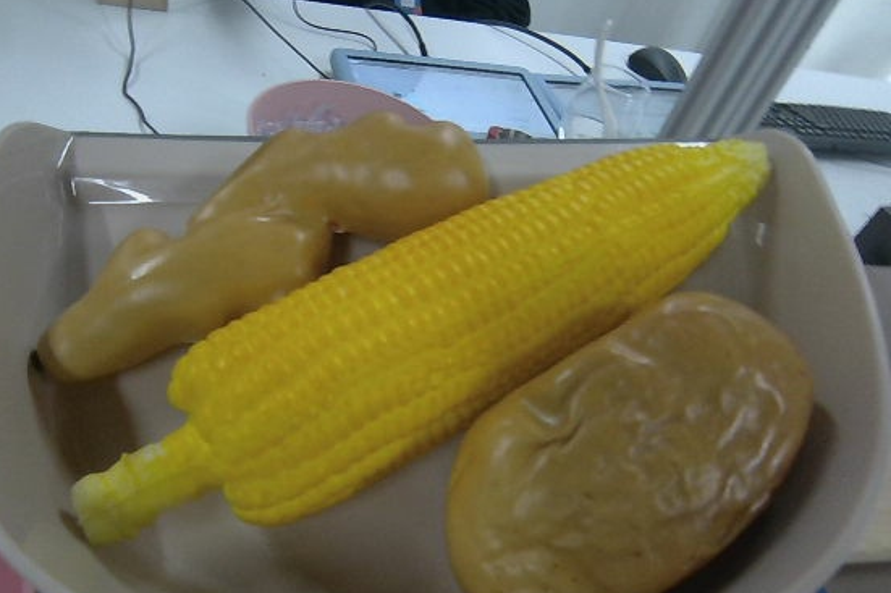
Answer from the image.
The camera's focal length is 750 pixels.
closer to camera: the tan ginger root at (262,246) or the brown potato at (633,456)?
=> The brown potato
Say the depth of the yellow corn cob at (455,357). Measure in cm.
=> About 16.9 cm
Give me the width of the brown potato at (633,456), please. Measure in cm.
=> About 5.1 cm
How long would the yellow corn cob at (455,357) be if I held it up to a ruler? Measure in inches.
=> About 8.0 in
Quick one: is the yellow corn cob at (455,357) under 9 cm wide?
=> Yes
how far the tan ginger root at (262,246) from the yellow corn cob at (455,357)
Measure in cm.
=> About 6.2 cm
